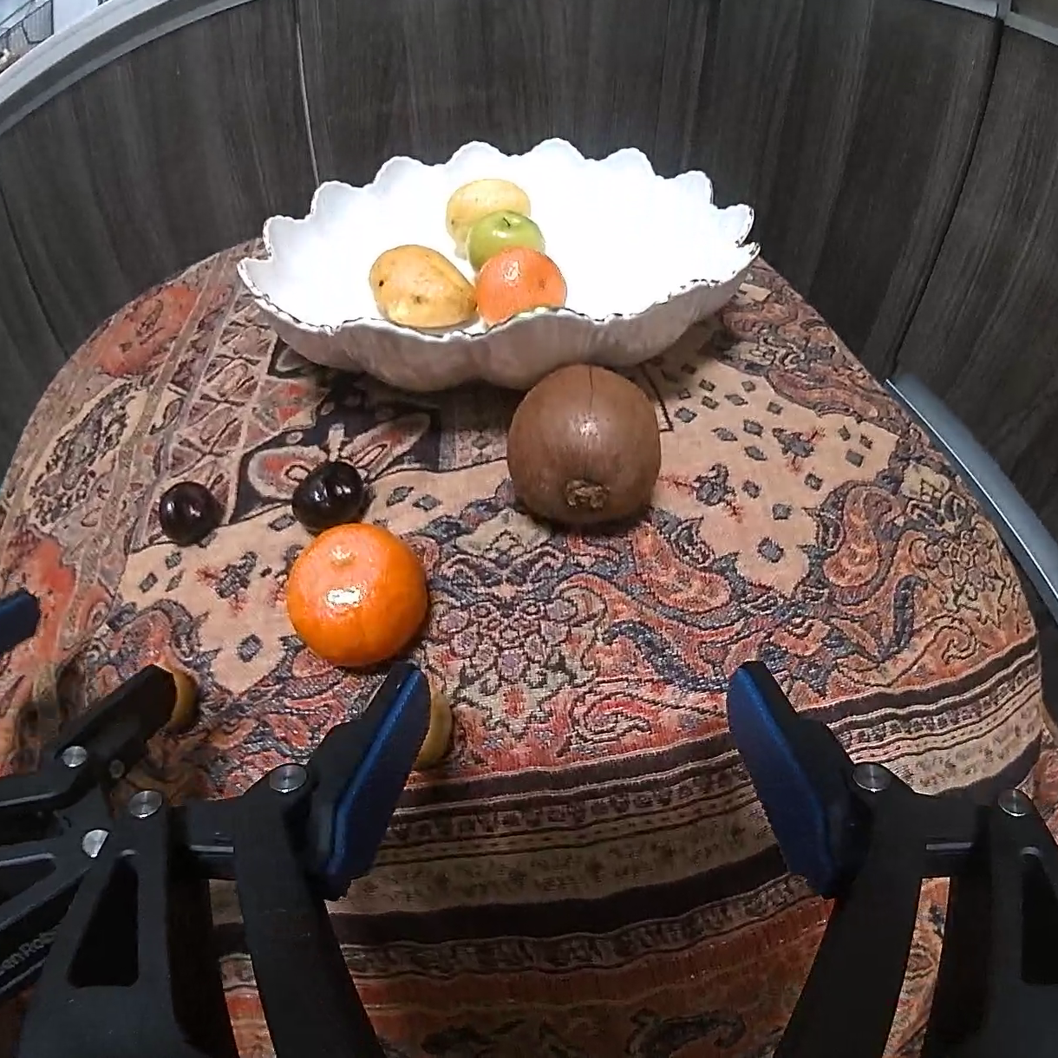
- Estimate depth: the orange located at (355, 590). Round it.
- about 6 inches
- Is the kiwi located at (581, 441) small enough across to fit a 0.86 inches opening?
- no
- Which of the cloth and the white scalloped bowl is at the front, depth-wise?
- the cloth
